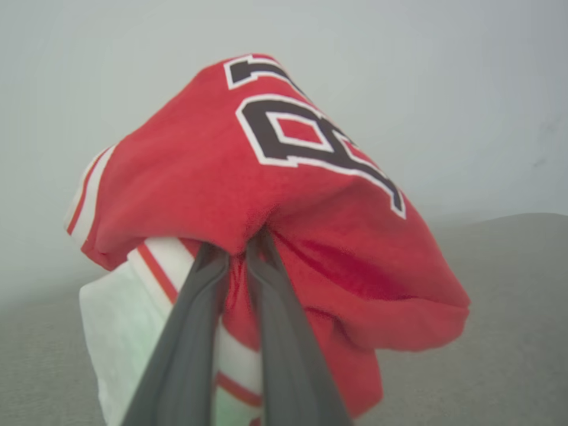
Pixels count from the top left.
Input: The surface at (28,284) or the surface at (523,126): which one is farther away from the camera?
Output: The surface at (523,126).
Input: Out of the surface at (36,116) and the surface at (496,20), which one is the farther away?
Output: The surface at (496,20).
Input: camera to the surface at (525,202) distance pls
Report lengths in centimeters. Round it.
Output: Around 73 centimeters.
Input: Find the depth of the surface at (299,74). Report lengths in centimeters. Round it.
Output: Around 43 centimeters.
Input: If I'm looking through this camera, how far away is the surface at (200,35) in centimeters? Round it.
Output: Around 37 centimeters.
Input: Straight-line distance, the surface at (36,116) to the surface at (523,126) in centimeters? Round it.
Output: Around 86 centimeters.
